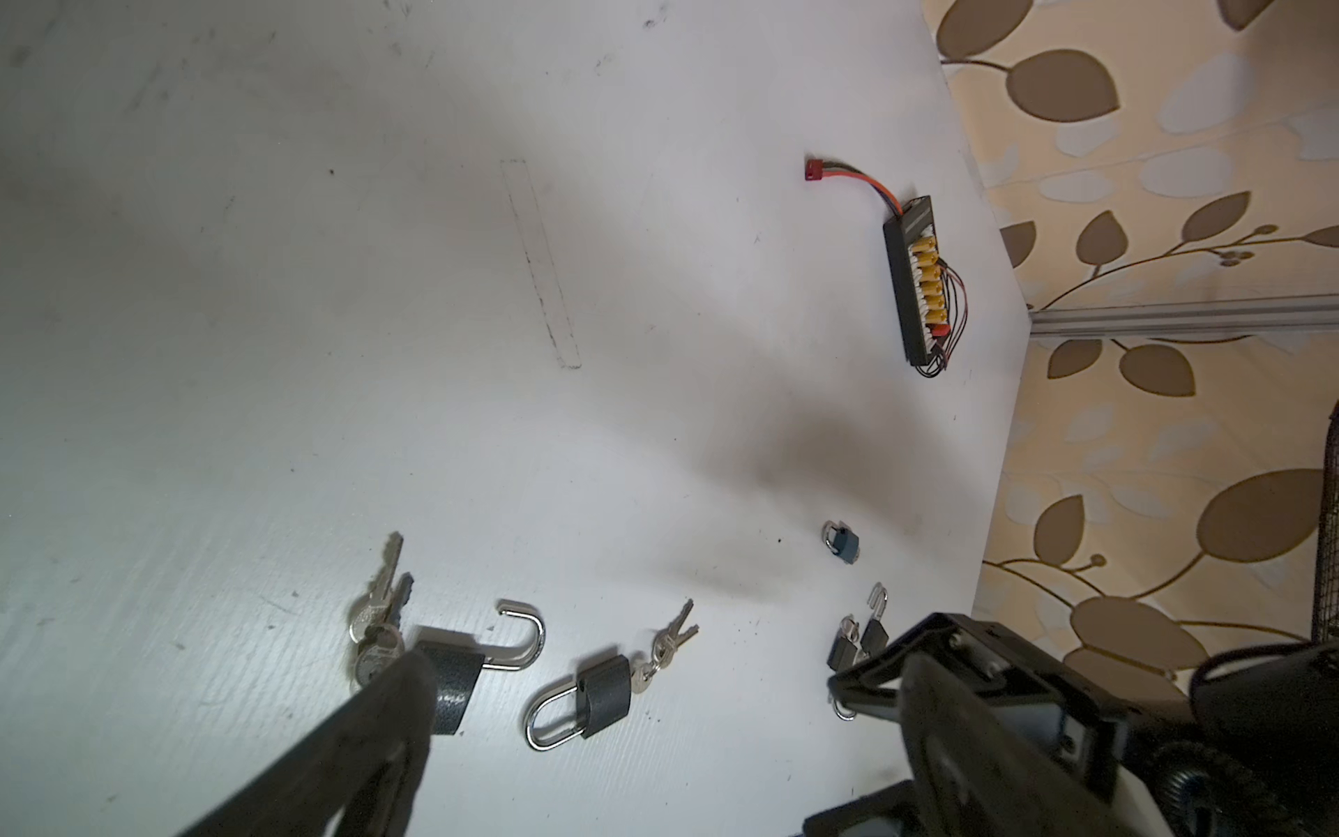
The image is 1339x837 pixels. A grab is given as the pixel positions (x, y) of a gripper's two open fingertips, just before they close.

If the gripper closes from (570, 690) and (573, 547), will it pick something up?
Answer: No

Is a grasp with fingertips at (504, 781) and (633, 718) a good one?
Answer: No

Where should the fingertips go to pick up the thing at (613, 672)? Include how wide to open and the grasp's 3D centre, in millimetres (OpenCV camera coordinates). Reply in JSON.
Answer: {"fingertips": [[577, 652], [585, 750]], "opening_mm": 55, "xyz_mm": [-46, 142, 249]}

